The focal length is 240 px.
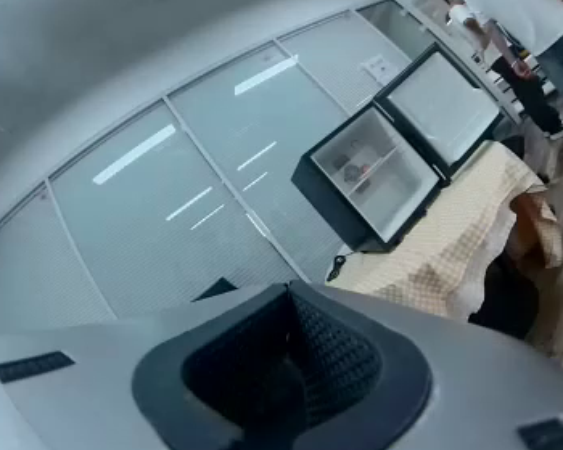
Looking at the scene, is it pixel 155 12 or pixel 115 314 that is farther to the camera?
pixel 155 12

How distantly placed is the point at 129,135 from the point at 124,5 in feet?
4.962

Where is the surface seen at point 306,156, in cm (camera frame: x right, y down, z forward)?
(9.1, -24.5, 85.2)

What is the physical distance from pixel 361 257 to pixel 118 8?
2.964 m

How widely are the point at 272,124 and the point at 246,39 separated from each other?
0.912 meters

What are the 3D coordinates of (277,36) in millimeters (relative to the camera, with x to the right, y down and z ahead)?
(-48, -1673, 1750)

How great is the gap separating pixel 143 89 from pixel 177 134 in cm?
52.2

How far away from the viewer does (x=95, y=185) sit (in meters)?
1.456

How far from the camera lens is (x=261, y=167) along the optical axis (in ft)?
5.333

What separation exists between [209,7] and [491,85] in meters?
3.470

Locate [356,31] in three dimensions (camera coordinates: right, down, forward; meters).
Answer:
(0.775, -1.943, 1.904)

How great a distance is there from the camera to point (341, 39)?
1.863 m

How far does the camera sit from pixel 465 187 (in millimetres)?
738

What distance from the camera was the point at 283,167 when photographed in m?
1.646

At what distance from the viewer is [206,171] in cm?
156.9

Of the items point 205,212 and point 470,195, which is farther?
point 205,212

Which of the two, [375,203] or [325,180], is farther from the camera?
[375,203]

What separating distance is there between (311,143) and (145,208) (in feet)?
4.037

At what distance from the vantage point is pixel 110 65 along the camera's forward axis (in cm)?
152.2

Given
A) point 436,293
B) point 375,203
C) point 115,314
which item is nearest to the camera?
point 436,293

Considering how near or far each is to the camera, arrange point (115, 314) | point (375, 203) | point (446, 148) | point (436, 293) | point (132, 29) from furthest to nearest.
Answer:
point (132, 29) > point (115, 314) > point (375, 203) > point (446, 148) > point (436, 293)

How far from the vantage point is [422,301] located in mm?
646

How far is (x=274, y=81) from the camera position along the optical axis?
67.57 inches
